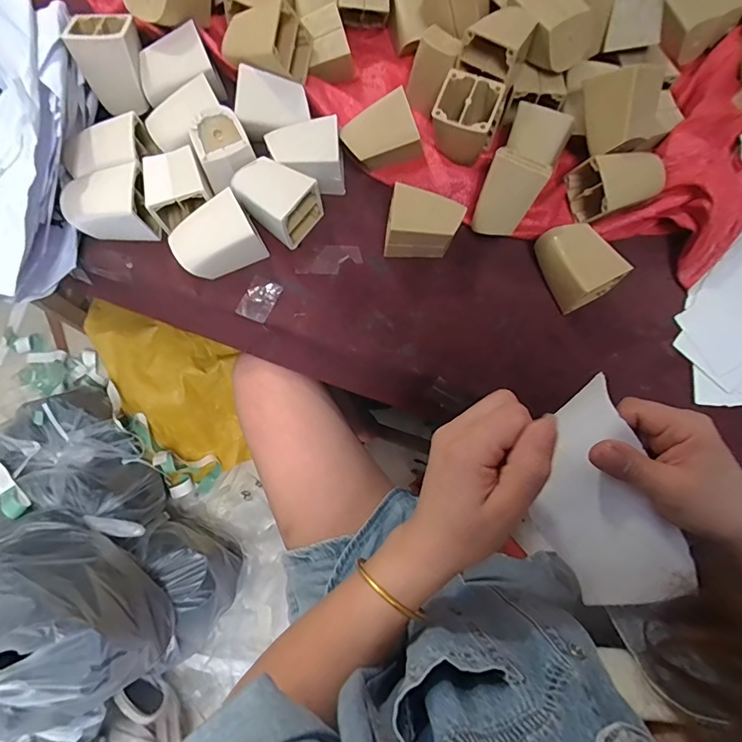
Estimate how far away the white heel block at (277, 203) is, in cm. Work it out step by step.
Edges: (244, 166), (314, 227)
Actual size ≈ 9.6 cm
Size in pixels = √((314 − 244)² + (227 − 166)²) = 93 px
Focal length ≈ 460 px
Depth = focal length × actual size / size in pixels = 460 × 9.6 / 93 = 47.5 cm
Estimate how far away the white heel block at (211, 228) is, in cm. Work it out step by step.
Edges: (180, 265), (250, 220)
Actual size ≈ 8.4 cm
Size in pixels = √((250 − 180)² + (265 − 220)²) = 83 px
Depth = focal length × actual size / size in pixels = 460 × 8.4 / 83 = 46.6 cm
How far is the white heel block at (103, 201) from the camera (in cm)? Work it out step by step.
Edges: (61, 192), (160, 239)
Actual size ≈ 11.1 cm
Size in pixels = √((160 − 61)² + (239 − 192)²) = 110 px
Depth = focal length × actual size / size in pixels = 460 × 11.1 / 110 = 46.4 cm
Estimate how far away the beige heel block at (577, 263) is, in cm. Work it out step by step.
Edges: (554, 300), (627, 260)
Actual size ≈ 8.4 cm
Size in pixels = √((627 − 554)² + (300 − 260)²) = 83 px
Depth = focal length × actual size / size in pixels = 460 × 8.4 / 83 = 46.6 cm
